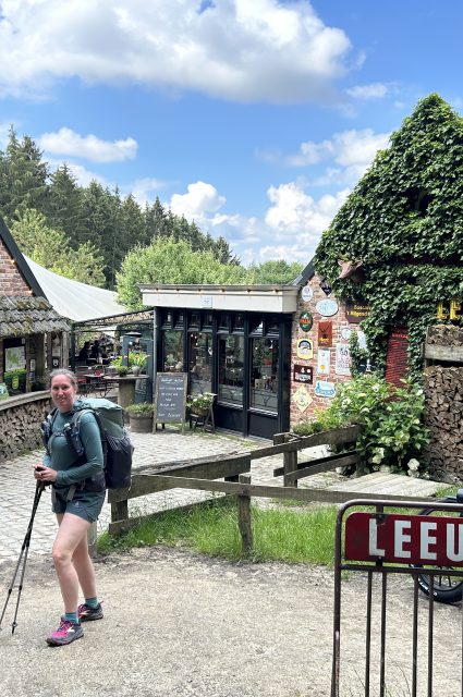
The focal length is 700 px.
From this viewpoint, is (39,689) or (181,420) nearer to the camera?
(39,689)

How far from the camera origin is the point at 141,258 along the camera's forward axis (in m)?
35.3

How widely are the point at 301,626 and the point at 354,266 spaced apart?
29.1 feet

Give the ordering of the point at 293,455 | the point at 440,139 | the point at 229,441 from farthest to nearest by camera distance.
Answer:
1. the point at 229,441
2. the point at 440,139
3. the point at 293,455

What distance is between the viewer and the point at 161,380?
15523 mm

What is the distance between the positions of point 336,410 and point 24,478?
5.03 m

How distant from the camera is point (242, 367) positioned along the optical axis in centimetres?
1518

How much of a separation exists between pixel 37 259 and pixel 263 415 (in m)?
31.0

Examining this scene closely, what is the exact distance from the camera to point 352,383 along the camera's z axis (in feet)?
37.8

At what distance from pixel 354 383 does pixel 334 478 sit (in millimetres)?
1605

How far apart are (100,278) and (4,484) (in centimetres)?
4446

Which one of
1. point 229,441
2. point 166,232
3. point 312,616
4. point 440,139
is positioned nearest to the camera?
point 312,616

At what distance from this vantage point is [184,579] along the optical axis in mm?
5812

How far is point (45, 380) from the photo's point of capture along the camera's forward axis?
14.1 meters

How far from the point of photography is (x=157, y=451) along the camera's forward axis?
43.4 ft

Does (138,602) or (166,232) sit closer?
(138,602)

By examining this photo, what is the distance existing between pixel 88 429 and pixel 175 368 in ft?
40.4

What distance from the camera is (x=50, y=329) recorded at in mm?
13547

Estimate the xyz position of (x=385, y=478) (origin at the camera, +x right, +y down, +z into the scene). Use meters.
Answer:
(2.09, 1.77, 9.47)

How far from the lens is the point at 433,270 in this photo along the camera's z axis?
38.3ft

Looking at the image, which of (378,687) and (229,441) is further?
(229,441)

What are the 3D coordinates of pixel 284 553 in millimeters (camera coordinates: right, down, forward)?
(488, 1878, 6375)

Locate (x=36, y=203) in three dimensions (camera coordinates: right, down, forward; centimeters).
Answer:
(-1677, -1251, 5994)
